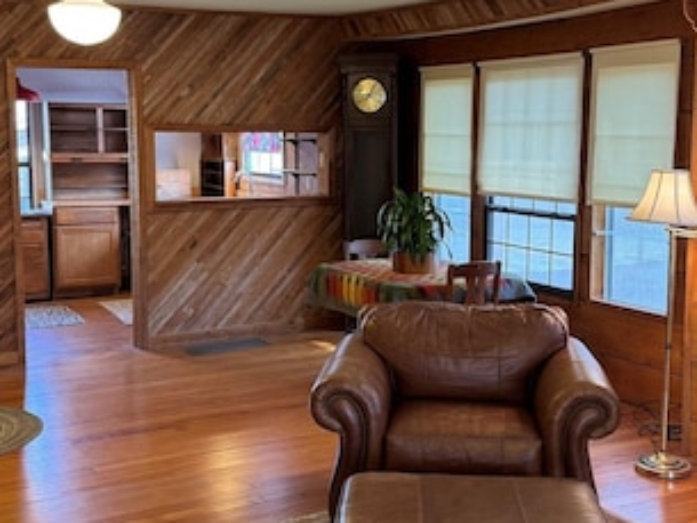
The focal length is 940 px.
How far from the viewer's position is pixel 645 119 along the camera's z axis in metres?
5.29

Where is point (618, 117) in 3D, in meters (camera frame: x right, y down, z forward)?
(1.59, -0.85, 5.48)

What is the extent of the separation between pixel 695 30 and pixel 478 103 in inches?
90.9

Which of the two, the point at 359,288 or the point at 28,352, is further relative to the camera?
the point at 28,352

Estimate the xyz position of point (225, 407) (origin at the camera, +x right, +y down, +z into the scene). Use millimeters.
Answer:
(-725, 858, 5546)

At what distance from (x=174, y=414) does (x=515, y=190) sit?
2.71 m

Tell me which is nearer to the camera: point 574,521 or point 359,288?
point 574,521

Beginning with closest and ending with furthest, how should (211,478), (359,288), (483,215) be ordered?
(211,478), (359,288), (483,215)

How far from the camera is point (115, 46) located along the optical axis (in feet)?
22.0

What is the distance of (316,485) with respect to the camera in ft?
14.1

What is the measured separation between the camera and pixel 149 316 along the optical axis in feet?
23.3

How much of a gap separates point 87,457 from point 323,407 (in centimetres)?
175

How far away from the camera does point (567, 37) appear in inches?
229

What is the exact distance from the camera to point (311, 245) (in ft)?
25.0

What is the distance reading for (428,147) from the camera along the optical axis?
7282 mm

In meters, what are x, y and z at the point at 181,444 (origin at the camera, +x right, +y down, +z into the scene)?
(-0.86, 0.94, 4.88)

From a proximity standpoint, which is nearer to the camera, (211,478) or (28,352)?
(211,478)

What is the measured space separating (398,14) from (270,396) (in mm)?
2937

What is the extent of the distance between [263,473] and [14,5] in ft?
12.4

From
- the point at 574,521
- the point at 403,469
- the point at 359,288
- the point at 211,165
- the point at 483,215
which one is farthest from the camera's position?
the point at 211,165

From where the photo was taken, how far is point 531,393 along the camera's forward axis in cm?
383

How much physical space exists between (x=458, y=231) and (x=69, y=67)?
3.06 m

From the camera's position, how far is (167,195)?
9.00m
